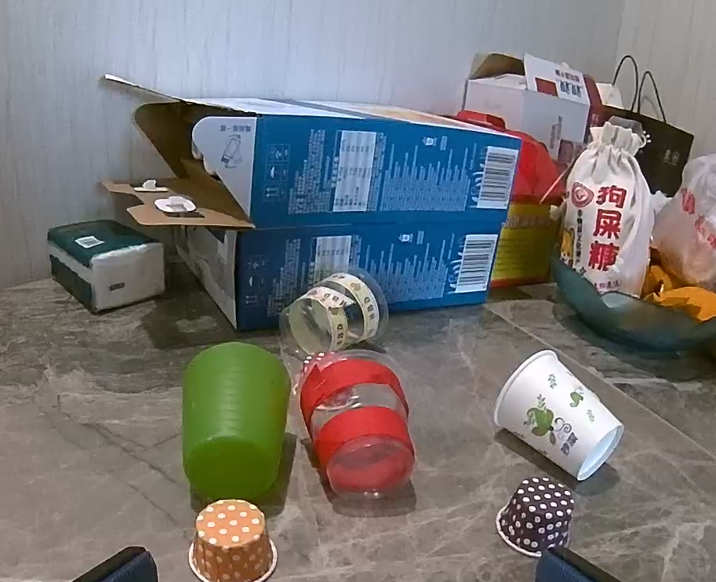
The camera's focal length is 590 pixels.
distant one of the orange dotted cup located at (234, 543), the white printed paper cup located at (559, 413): the white printed paper cup
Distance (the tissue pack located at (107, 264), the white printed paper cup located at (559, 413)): 43 centimeters
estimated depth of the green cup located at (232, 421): 32 centimeters
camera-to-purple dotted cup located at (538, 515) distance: 31 centimeters
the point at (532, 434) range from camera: 39 centimeters
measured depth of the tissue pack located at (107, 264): 55 centimeters
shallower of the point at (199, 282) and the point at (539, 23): the point at (199, 282)
